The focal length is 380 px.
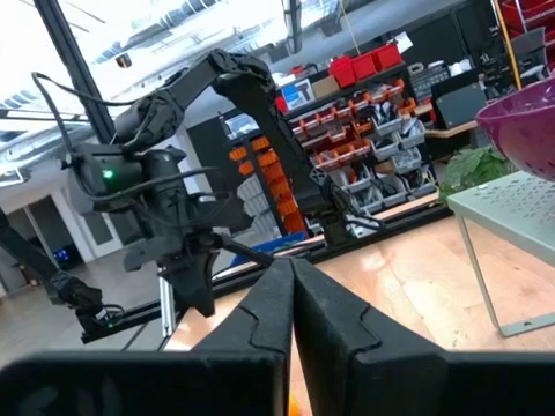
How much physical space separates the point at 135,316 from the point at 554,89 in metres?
0.834

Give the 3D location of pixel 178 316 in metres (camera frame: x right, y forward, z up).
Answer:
(-0.210, 0.777, -0.229)

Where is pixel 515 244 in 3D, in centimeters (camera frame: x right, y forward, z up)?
(15.2, 25.0, -2.4)

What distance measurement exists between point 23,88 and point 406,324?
4556 mm

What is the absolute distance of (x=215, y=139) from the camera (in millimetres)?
4160

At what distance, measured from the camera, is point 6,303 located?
193.32 inches

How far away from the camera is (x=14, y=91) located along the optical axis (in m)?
3.680

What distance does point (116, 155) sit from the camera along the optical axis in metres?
0.408

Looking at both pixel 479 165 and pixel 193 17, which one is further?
pixel 193 17

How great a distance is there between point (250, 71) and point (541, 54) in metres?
4.084

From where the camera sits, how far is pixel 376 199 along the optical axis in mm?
2406

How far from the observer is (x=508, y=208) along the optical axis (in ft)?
0.928

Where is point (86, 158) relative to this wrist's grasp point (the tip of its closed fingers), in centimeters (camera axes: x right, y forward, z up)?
(-20.2, 26.7, 7.1)

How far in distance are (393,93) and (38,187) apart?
448.5 cm

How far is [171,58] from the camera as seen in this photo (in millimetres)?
4455

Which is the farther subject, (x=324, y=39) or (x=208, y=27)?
(x=324, y=39)

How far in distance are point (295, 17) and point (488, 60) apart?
2130 mm

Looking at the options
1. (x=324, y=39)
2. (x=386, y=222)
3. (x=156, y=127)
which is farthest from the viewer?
(x=324, y=39)

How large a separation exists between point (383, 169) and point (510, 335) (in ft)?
6.887

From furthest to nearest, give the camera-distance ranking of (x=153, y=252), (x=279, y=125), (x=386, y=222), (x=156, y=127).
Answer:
(x=386, y=222) > (x=279, y=125) > (x=156, y=127) > (x=153, y=252)

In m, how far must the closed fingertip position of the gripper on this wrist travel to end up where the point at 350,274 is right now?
0.569

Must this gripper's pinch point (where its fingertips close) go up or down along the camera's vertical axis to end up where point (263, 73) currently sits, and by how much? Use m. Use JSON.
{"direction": "up", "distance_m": 0.247}

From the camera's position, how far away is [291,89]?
235.9 cm

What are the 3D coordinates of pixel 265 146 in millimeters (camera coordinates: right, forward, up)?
(-98, 2850, 468)

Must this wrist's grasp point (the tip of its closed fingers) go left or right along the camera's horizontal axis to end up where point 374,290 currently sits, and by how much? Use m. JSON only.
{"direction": "right", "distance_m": 0.140}

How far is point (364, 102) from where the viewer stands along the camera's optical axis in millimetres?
2303

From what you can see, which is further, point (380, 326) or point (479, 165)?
point (479, 165)
